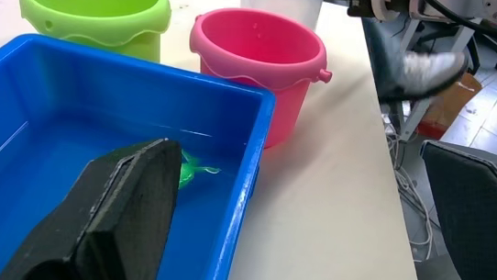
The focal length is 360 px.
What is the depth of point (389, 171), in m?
0.366
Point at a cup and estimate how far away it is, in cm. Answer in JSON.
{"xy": [108, 8], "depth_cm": 35.4}
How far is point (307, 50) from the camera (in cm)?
32.8
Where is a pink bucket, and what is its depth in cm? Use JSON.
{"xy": [248, 46], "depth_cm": 35.4}
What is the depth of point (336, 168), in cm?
35.5
